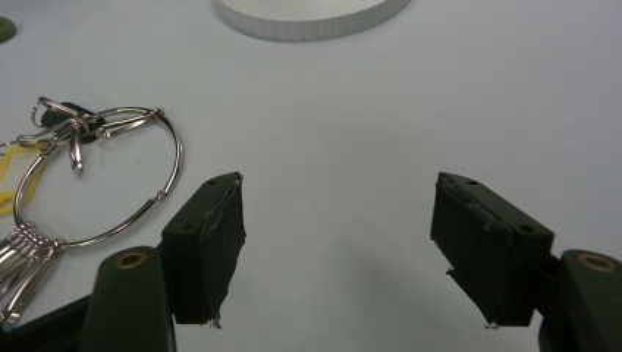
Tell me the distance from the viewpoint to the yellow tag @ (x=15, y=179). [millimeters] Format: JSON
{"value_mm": 176}

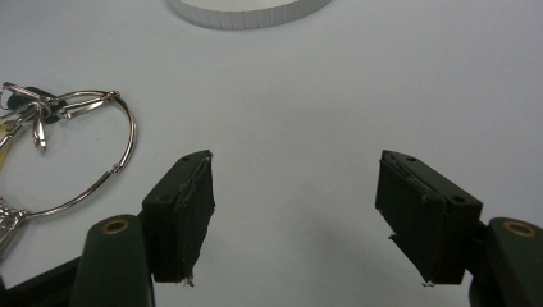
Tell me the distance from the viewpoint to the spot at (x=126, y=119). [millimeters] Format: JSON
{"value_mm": 180}

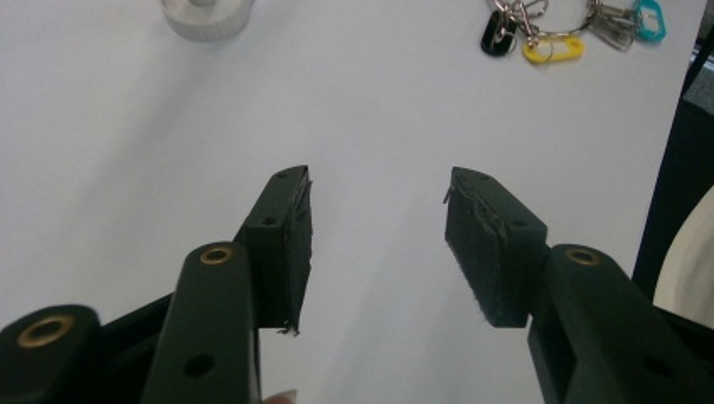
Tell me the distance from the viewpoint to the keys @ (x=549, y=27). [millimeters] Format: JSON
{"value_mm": 278}

